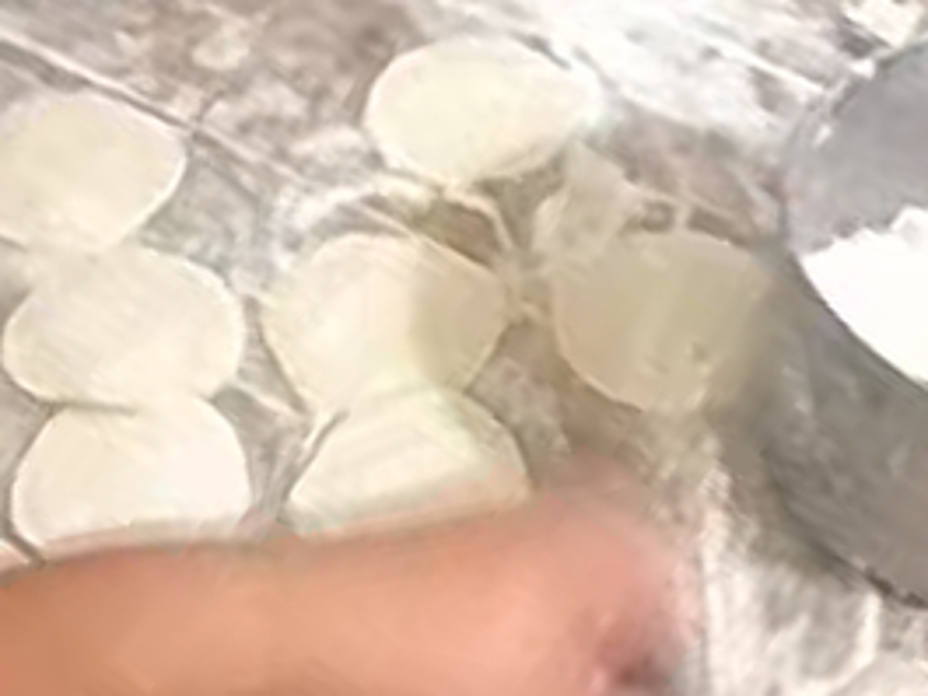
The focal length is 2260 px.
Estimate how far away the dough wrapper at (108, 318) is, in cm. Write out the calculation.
Opposite edges: (1, 327), (247, 327)
Physical size ≈ 7.6 cm
Size in pixels = 247 - 1 = 246 px
Depth = focal length · physical size / size in pixels = 2260 · 7.6 / 246 = 69.8 cm
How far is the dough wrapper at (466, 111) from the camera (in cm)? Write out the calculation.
Opposite edges: (366, 133), (589, 83)
Physical size ≈ 7.5 cm
Size in pixels = √((589 - 366)² + (133 - 83)²) = 229 px
Depth = focal length · physical size / size in pixels = 2260 · 7.5 / 229 = 74.0 cm
